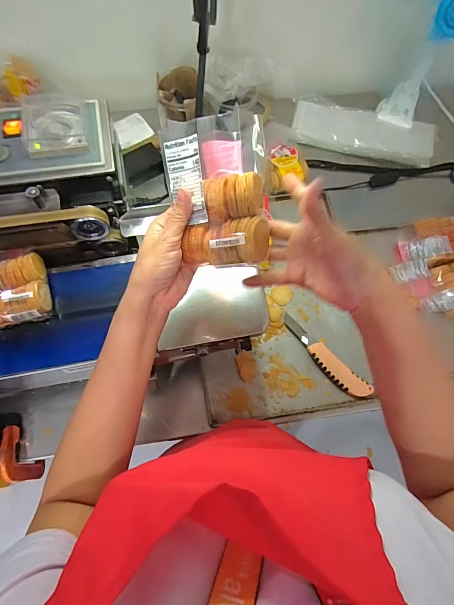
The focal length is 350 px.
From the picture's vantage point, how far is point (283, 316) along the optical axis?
0.645m

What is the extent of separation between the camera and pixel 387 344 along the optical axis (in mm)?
316

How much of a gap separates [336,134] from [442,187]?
0.903ft

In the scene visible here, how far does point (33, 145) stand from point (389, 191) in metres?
0.793

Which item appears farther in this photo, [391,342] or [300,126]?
[300,126]

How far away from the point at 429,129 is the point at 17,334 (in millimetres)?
924

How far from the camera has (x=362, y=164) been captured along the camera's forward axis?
830 millimetres

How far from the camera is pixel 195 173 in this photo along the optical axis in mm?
342

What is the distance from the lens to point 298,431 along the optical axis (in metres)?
1.343

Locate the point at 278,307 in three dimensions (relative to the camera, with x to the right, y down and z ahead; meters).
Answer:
(0.097, 0.012, 0.661)

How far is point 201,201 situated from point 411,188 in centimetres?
72.2

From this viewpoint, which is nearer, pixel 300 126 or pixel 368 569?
pixel 368 569

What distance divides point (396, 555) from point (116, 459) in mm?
262

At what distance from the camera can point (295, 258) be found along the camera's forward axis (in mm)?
350

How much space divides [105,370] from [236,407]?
30.2 centimetres

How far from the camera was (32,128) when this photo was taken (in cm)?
44.6

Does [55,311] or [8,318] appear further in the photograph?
[55,311]

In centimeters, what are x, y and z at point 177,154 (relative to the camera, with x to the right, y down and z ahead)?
(-4.8, -14.1, 34.2)

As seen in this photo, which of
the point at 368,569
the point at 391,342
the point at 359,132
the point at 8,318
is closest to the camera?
the point at 368,569

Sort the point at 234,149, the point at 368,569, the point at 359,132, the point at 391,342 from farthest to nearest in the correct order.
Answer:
the point at 359,132, the point at 234,149, the point at 391,342, the point at 368,569

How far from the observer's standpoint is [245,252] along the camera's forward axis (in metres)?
0.324

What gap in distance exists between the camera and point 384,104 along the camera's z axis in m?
0.846

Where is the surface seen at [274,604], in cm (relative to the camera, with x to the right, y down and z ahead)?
(2.6, 16.7, 18.0)
